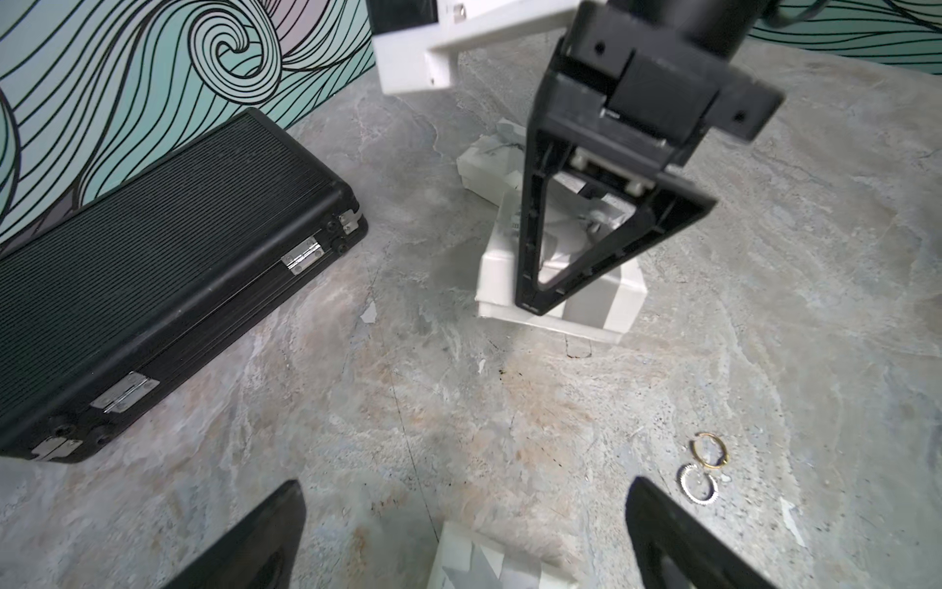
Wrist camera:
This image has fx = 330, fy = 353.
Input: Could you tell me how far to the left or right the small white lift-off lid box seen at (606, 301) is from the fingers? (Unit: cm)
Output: 6.3 cm right.
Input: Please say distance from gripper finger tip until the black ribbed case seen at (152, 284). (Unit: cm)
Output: 31.2 cm.
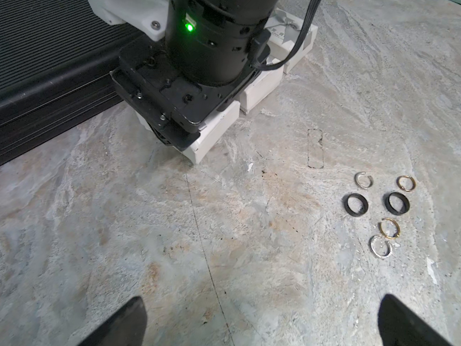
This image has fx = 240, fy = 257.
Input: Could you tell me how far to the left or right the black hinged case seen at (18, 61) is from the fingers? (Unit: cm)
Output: 26.0 cm left.
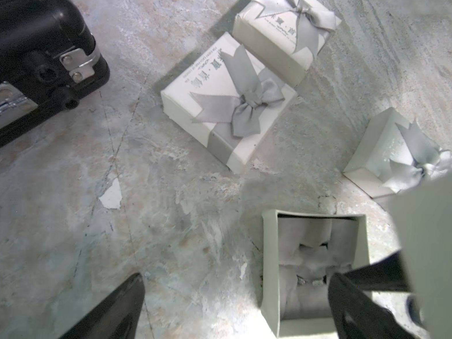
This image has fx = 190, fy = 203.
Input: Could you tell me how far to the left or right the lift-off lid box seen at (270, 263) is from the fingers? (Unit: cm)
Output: 2.5 cm right.
